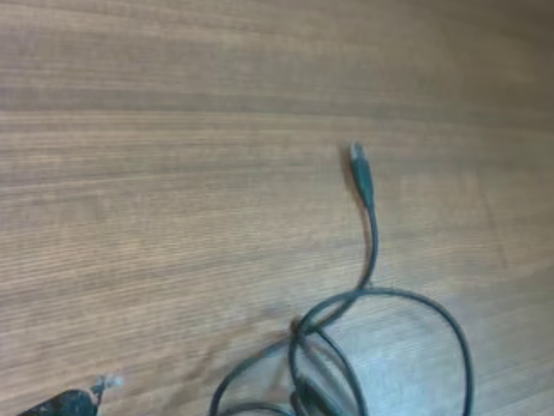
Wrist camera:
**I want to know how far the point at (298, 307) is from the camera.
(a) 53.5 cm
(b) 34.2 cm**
(b) 34.2 cm

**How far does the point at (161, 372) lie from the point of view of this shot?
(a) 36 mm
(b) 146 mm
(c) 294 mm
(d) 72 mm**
(c) 294 mm

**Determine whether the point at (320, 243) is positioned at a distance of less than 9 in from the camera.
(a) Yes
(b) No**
(b) No

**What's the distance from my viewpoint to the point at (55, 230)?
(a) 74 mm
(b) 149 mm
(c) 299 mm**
(c) 299 mm

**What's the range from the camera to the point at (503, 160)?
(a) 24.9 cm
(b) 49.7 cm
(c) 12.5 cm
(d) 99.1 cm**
(b) 49.7 cm

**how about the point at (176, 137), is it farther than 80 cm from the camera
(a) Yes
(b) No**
(b) No

